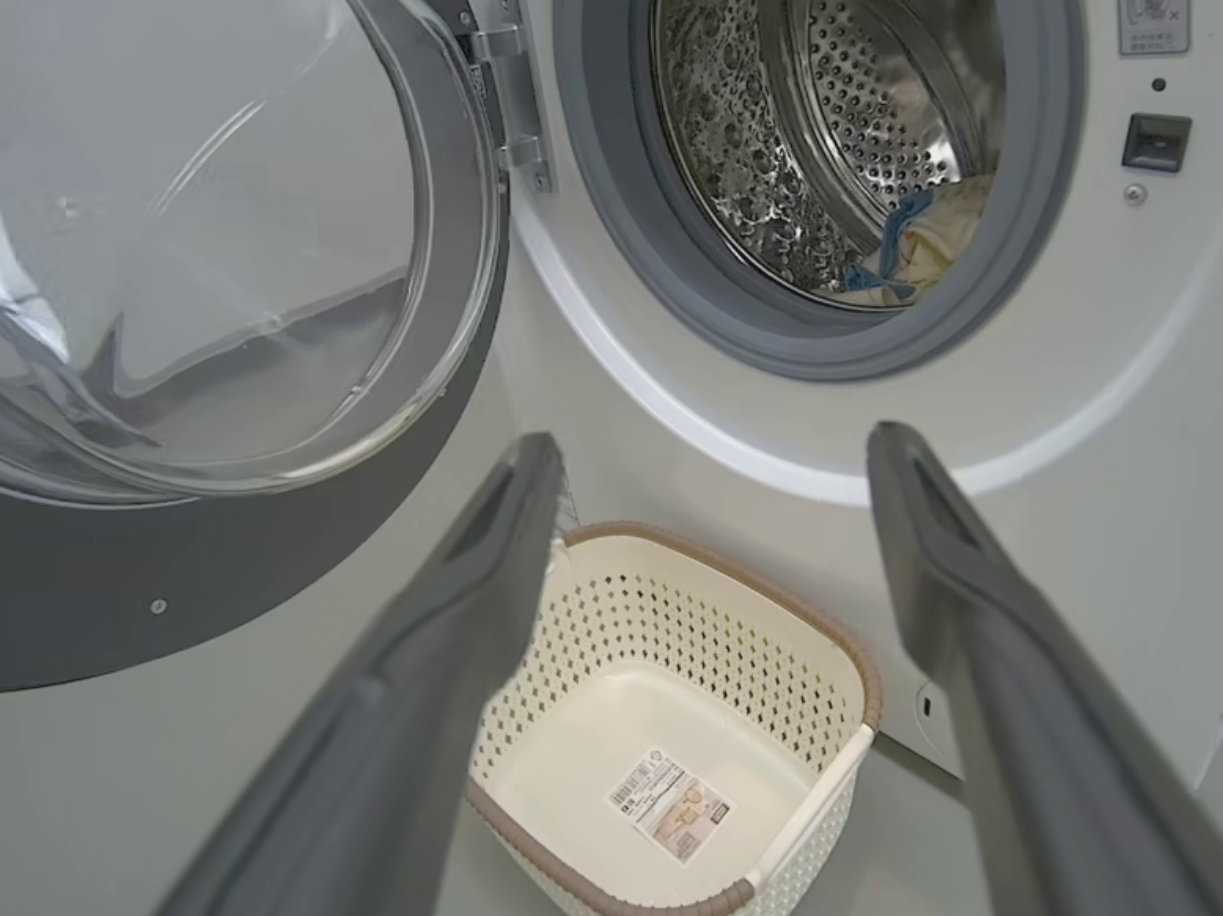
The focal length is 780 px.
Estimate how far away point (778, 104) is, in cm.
72.6
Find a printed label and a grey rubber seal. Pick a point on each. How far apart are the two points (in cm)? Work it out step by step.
Printed label: at (667, 803), depth: about 55.8 cm
Grey rubber seal: at (807, 340), depth: about 48.3 cm
Gap across the image: about 34.8 cm
Depth gap = 55.8 - 48.3 = 7.5 cm
Distance = sqrt(gap across the image^2 + depth gap^2) = sqrt(34.8^2 + 7.5^2) = 35.6 cm
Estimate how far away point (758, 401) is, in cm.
53.3
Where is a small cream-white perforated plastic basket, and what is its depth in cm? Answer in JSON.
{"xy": [689, 696], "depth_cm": 63.1}
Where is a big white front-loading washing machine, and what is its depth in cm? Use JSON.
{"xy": [569, 131], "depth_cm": 52.6}
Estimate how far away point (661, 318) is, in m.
0.56
